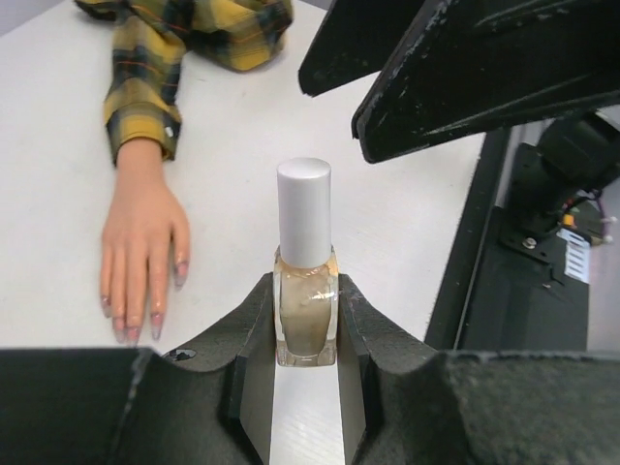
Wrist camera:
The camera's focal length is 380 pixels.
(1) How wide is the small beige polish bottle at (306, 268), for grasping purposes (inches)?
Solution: Something like 0.8 inches.
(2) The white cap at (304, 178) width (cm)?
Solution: About 1.5 centimetres, judging by the image.
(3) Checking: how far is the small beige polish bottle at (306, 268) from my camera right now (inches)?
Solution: About 4.6 inches from the camera.
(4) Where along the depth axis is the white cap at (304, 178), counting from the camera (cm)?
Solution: 10.0 centimetres or so.
